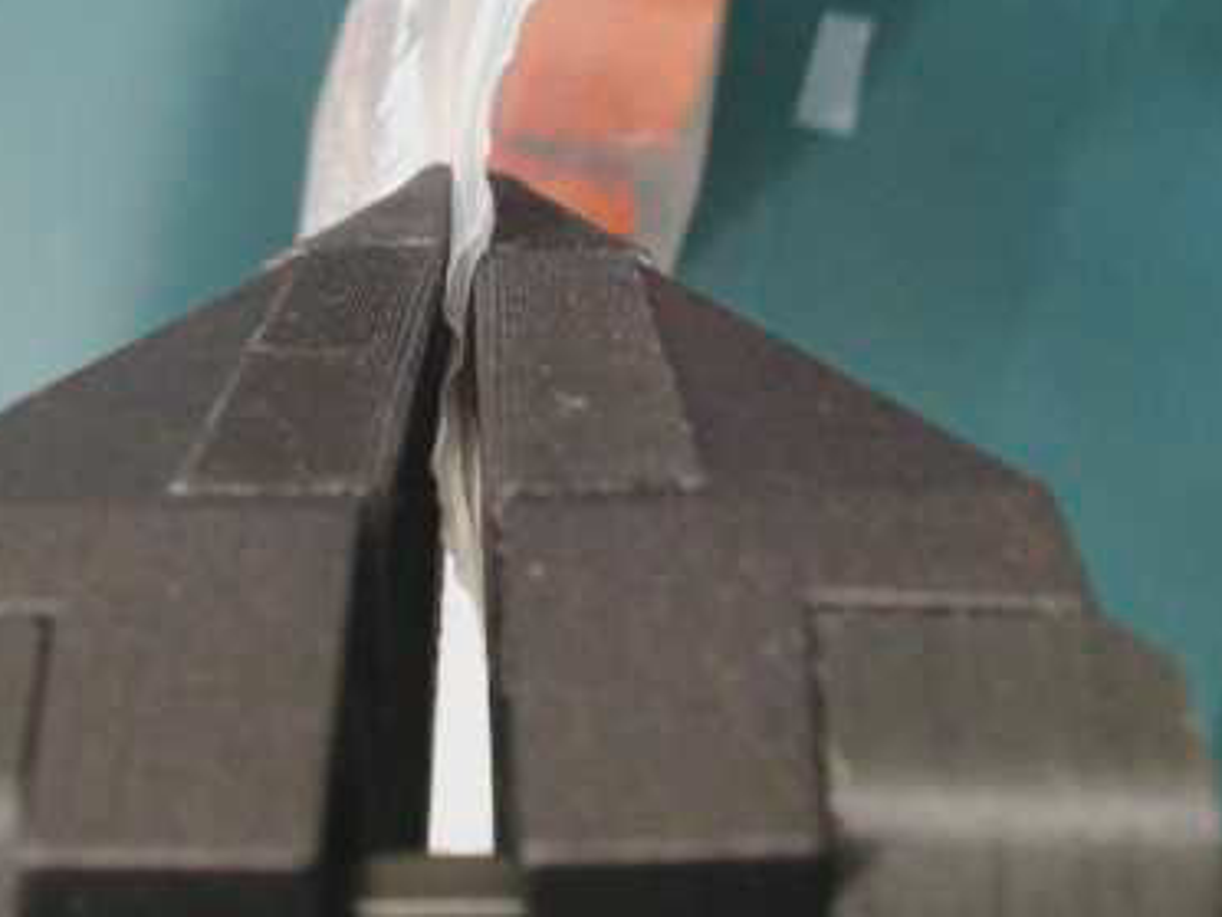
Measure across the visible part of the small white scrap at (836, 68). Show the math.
Real span ≈ 1.9 cm
Edges: (823, 133), (847, 14)
Span in pixels = √((847 - 823)² + (133 - 14)²) = 121 px
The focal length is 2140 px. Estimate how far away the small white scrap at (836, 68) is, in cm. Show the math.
Depth = focal length · real span / span in pixels = 2140 · 1.9 / 121 = 33.6 cm
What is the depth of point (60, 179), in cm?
34.1
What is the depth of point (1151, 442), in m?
0.346
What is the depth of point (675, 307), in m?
0.118
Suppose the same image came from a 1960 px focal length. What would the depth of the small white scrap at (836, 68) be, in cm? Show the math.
Depth = focal length · real span / span in pixels = 1960 · 1.9 / 121 = 30.8 cm
